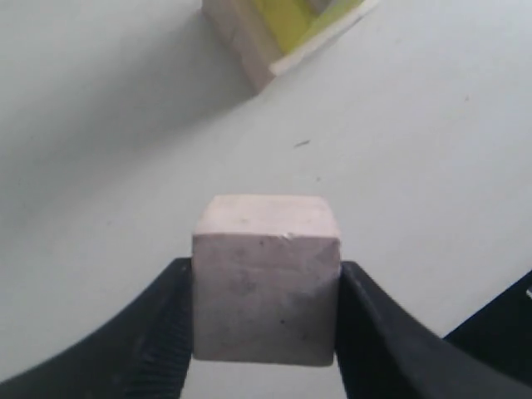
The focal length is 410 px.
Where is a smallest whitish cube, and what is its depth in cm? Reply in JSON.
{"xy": [267, 249], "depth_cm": 10.4}
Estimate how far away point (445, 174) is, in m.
0.360
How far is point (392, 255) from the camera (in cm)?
35.6
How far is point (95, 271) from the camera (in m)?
0.322
